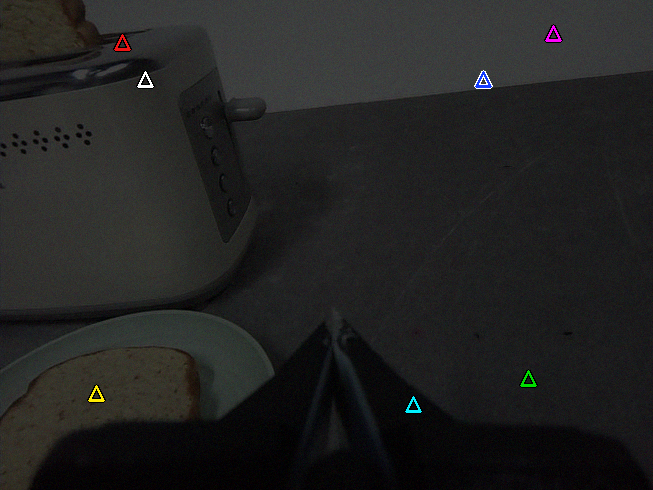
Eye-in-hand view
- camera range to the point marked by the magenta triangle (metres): 0.648
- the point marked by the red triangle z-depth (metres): 0.307
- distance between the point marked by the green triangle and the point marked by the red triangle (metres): 0.325
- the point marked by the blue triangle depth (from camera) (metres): 0.698
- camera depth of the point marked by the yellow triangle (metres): 0.268
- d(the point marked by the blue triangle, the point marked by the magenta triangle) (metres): 0.107
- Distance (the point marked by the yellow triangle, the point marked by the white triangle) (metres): 0.181
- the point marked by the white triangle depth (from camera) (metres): 0.265
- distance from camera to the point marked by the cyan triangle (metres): 0.085
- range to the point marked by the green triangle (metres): 0.254
